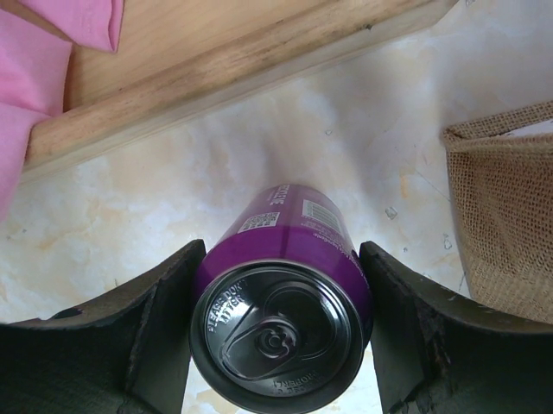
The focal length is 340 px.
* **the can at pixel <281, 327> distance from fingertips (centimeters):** 5
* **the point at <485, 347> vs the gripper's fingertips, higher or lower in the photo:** lower
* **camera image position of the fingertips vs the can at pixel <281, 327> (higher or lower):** higher
